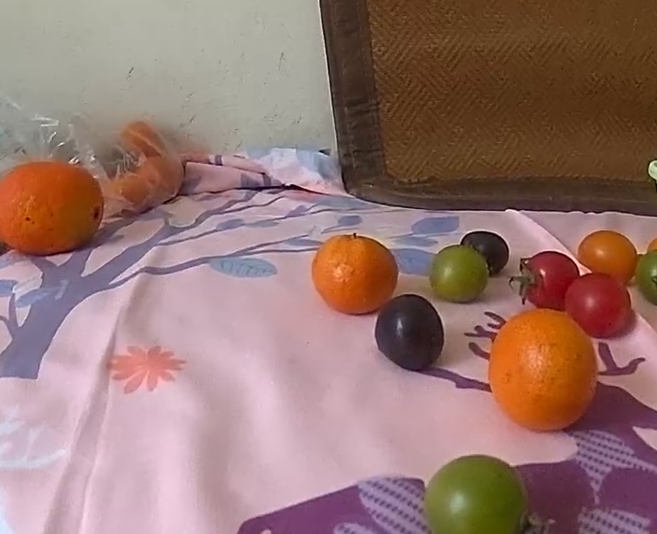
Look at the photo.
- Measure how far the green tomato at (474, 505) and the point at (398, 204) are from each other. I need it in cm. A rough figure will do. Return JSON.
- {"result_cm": 35}
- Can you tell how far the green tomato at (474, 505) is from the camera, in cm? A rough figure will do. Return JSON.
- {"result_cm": 16}
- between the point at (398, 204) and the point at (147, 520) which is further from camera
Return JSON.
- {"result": "point at (398, 204)"}
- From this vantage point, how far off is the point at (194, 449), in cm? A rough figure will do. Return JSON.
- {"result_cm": 21}
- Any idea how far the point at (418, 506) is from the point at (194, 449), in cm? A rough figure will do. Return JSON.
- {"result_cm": 8}
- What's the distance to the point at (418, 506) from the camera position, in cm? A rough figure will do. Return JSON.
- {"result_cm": 19}
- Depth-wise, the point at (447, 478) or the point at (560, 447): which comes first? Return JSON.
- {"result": "point at (447, 478)"}
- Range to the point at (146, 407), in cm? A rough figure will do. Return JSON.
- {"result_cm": 24}
